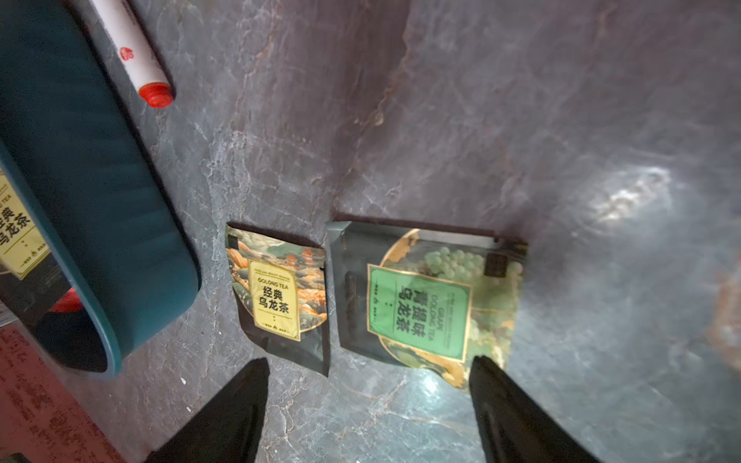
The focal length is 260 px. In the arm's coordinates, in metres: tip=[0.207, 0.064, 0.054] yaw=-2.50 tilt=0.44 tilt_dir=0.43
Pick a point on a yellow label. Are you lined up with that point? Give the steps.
Yellow label: pixel (274, 294)
Where the gripper would land: (402, 305)
Error right in the image ≈ -0.085 m
Error up in the image ≈ -0.019 m (as if seen from straight overhead; perspective puts the point's pixel above the landing spot)
Image right, in the arm's axes = (cos(yaw), sin(yaw)) = (cos(-2.50), sin(-2.50)) = (-0.801, -0.598)
Image up, in the arm's axes = (-sin(yaw), cos(yaw)) = (0.598, -0.801)
Move = error right * image right + error up * image up = -0.085 * (-0.801, -0.598) + (-0.019) * (0.598, -0.801) = (0.057, 0.066) m
Target = tip + move = (0.207, 0.064) + (0.057, 0.066) = (0.264, 0.130) m
Length of the move = sqrt(0.057^2 + 0.066^2) = 0.087 m
Lined up (within 0.02 m)? 0.087 >= 0.02, so no
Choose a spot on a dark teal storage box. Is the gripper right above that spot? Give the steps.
Dark teal storage box: pixel (73, 163)
Where the gripper would land: (402, 305)
Error right in the image ≈ -0.177 m
Error up in the image ≈ 0.059 m
Image right, in the arm's axes = (cos(yaw), sin(yaw)) = (cos(-2.50), sin(-2.50)) = (-0.801, -0.598)
Image up, in the arm's axes = (-sin(yaw), cos(yaw)) = (0.598, -0.801)
Move = error right * image right + error up * image up = -0.177 * (-0.801, -0.598) + 0.059 * (0.598, -0.801) = (0.177, 0.059) m
Target = tip + move = (0.207, 0.064) + (0.177, 0.059) = (0.384, 0.123) m
Length of the move = sqrt(0.177^2 + 0.059^2) = 0.187 m
Lined up (within 0.02 m)? 0.187 >= 0.02, so no
